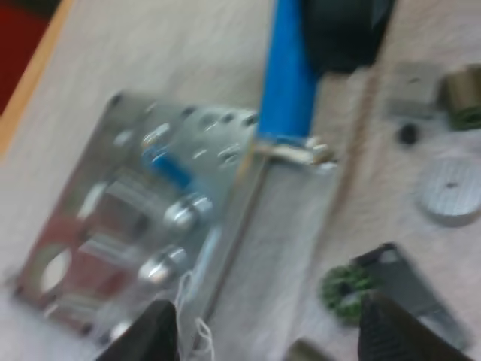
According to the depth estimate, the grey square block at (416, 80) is 38.3 cm from the camera.
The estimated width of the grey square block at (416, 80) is 3.9 cm.
